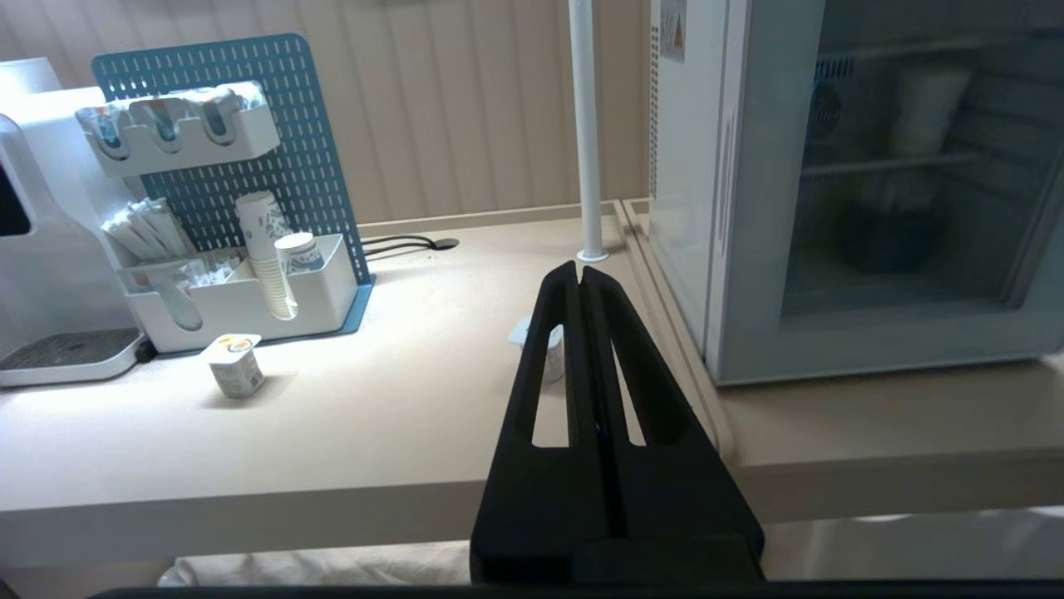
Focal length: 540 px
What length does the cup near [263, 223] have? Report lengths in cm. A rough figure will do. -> 10 centimeters end to end.
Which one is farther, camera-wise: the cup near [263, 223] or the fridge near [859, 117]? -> The farther one is the cup.
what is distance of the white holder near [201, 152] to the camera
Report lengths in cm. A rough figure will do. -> Roughly 71 centimeters.
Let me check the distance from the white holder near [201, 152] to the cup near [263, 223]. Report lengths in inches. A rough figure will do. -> 5 inches
